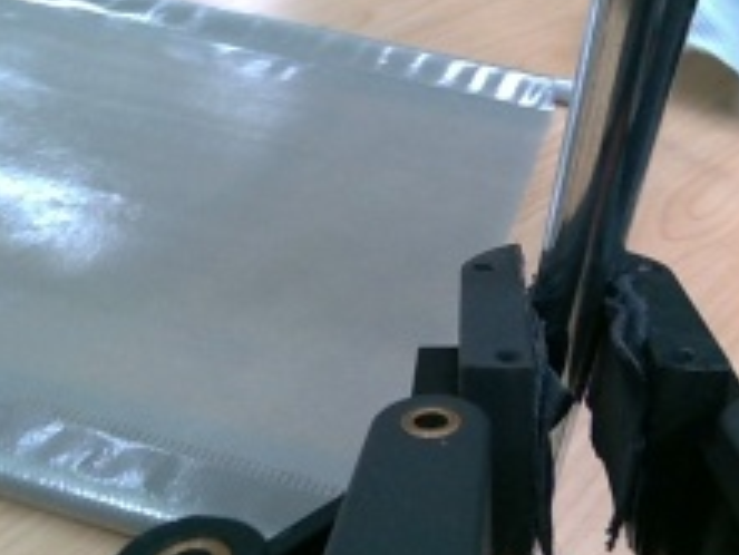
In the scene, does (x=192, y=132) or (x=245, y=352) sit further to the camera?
(x=192, y=132)

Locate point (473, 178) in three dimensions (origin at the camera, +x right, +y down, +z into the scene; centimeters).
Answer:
(4.2, -3.9, 28.7)

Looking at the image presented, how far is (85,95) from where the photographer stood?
0.324 meters

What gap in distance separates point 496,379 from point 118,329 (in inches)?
6.53

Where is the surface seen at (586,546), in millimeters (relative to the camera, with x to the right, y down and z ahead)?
(52, 65, 166)

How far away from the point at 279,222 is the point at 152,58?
0.139 metres

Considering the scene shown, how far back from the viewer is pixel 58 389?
0.203 meters

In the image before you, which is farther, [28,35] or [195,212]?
[28,35]

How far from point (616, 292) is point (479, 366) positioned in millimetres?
27

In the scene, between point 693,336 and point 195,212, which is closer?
point 693,336

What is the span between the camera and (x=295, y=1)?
41.7 cm

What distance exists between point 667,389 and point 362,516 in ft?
0.117

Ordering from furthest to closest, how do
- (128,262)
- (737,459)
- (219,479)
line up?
(128,262), (219,479), (737,459)

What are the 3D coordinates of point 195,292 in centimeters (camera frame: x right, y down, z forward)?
(-5.2, 0.5, 23.2)

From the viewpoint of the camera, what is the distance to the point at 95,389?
20.3 centimetres

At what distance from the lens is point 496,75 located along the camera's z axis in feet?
1.171

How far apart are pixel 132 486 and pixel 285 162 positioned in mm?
147

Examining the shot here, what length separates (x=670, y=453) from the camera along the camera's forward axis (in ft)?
0.249

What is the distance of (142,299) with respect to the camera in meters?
0.230

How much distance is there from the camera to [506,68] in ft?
1.193

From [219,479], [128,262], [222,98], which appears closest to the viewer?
[219,479]

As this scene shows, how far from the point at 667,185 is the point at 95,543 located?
24.1 centimetres

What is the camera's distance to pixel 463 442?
7.0 centimetres
